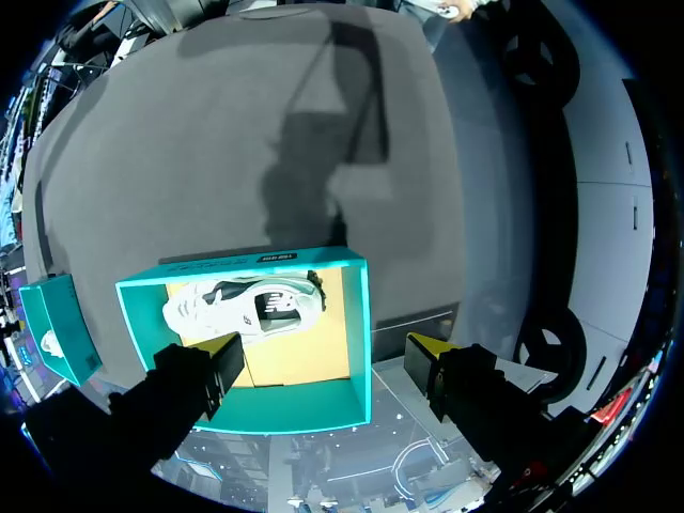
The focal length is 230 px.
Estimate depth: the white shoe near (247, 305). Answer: Depth: 28.8 centimetres.
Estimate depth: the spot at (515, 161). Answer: Depth: 119.6 centimetres.
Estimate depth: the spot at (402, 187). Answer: Depth: 40.0 centimetres.
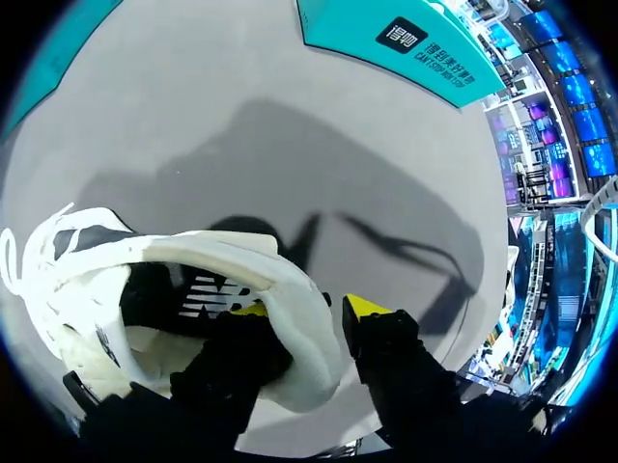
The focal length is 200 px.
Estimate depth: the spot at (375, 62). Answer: Depth: 22.2 centimetres.
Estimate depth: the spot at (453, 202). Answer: Depth: 26.9 centimetres.
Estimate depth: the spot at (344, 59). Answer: Depth: 20.9 centimetres.
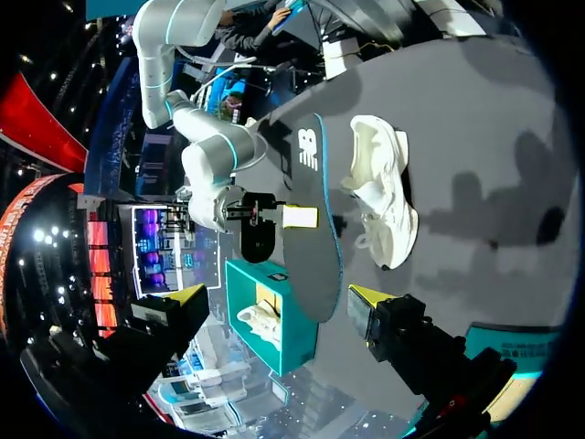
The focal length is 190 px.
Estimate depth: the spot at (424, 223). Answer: Depth: 29.9 centimetres.
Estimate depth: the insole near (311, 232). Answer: Depth: 22.2 centimetres.
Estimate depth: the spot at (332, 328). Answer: Depth: 47.3 centimetres.
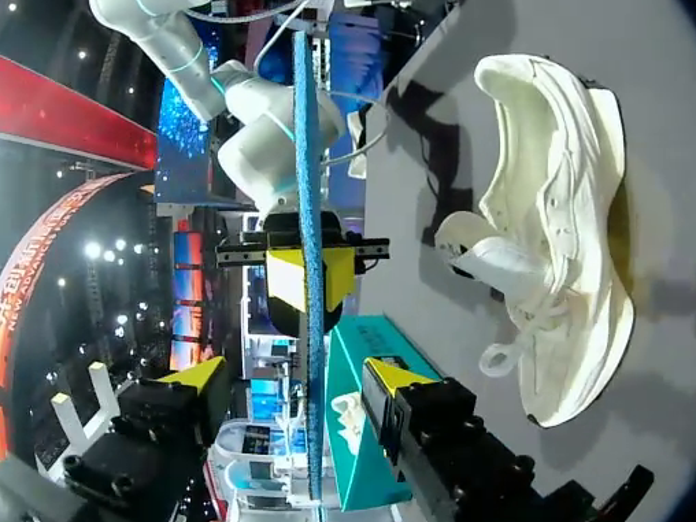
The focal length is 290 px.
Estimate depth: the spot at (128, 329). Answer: Depth: 466.5 centimetres.
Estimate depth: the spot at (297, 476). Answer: Depth: 435.2 centimetres.
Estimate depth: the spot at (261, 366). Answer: Depth: 603.1 centimetres.
